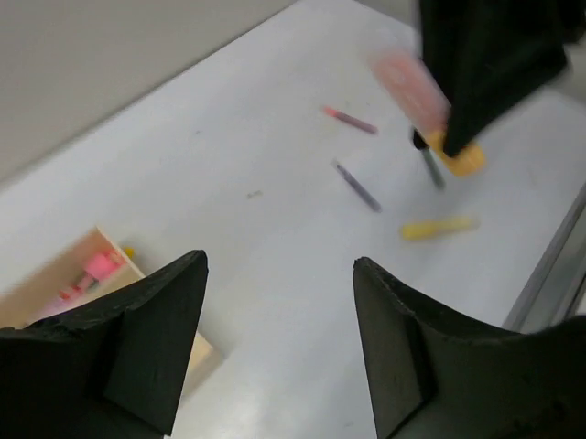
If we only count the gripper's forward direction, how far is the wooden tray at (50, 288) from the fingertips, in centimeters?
about 13.3 centimeters

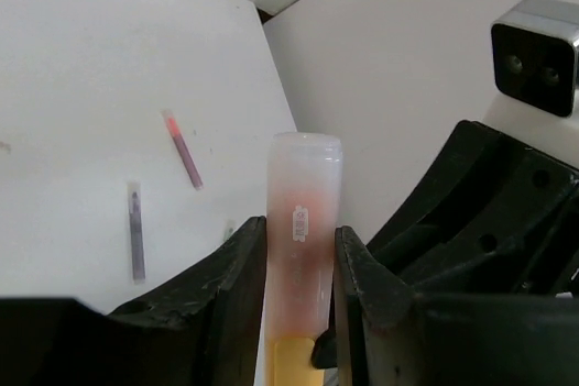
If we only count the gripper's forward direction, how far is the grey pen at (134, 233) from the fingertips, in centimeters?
about 18.1 centimeters

